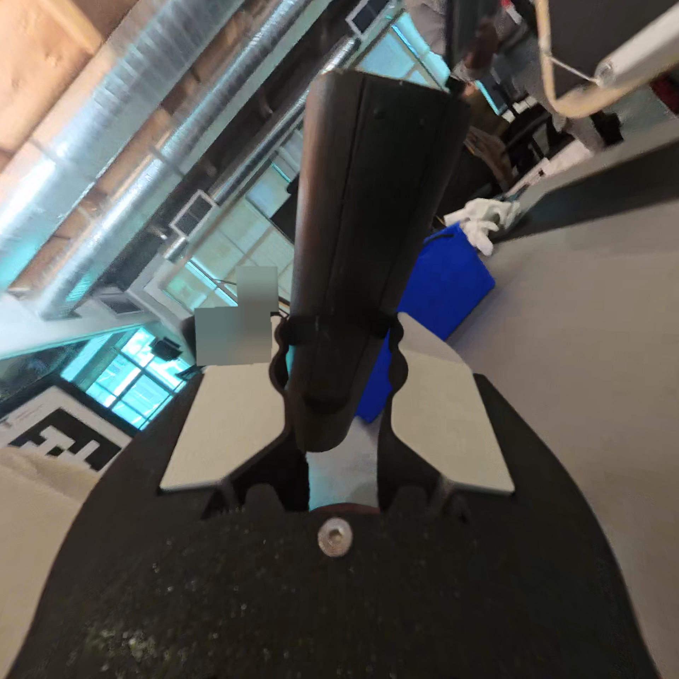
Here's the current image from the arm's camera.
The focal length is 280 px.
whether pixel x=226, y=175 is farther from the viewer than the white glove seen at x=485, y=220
yep
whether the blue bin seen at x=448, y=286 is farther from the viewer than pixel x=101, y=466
nope
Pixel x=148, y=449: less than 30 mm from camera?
nope
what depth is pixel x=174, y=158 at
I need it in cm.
About 290 cm from the camera.
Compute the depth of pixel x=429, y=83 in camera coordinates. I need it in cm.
Looks like 500 cm.
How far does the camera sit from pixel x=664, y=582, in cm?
The camera is 12 cm from pixel x=664, y=582.
